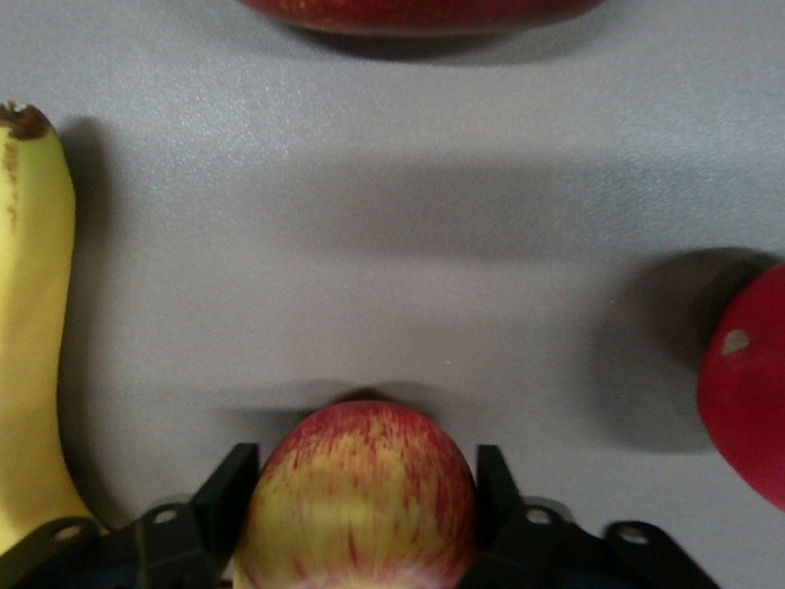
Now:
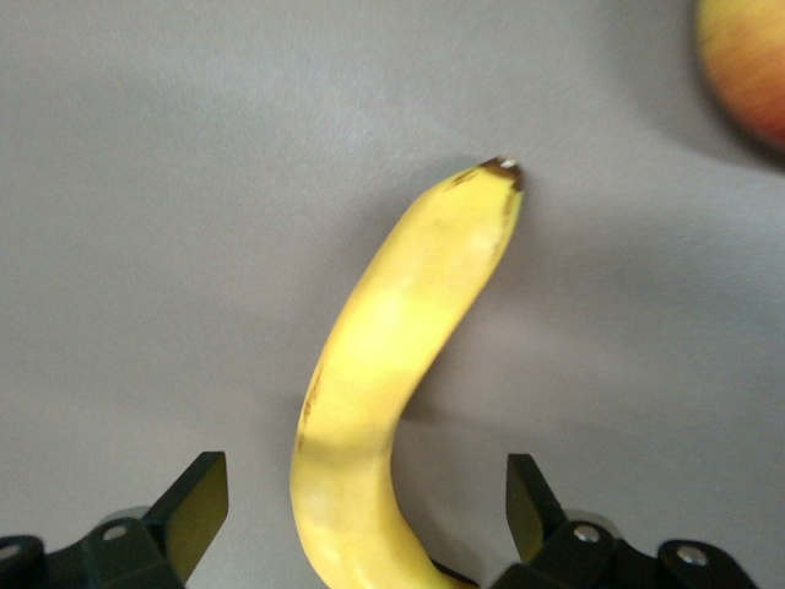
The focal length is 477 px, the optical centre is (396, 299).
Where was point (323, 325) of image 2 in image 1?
out of view
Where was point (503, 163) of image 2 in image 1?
[16, 108]
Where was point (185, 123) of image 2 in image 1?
out of view
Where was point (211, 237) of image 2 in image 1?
out of view
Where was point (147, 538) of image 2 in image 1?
on the gripper
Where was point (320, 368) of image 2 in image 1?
out of view
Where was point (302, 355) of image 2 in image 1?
out of view
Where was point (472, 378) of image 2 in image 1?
[135, 367]
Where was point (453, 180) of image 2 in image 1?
out of view
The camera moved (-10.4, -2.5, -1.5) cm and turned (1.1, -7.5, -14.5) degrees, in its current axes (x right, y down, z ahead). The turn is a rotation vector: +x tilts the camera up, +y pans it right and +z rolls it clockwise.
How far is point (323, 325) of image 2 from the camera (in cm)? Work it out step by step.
Same point in image 1: out of view, so can't triangulate
Estimated depth ≈ 19.8 cm
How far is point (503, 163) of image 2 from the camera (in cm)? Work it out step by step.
Same point in image 1: (16, 108)
Lens distortion: small
With the camera's turn undone = (16, 108) rotated by (-1.1, 7.5, 14.5) degrees = (162, 60)
Shift in x = 162 - 503 = -341 px
Pixels from centre = 162 - 396 = -234 px
Depth = (focal length · move right - pixels from centre · move ahead) / shift = (477 · (-10.4) - (-234) · (-1.5)) / (-341) = (-4960.8 - 351) / (-341) = -5311.8 / (-341) = 15.6 cm
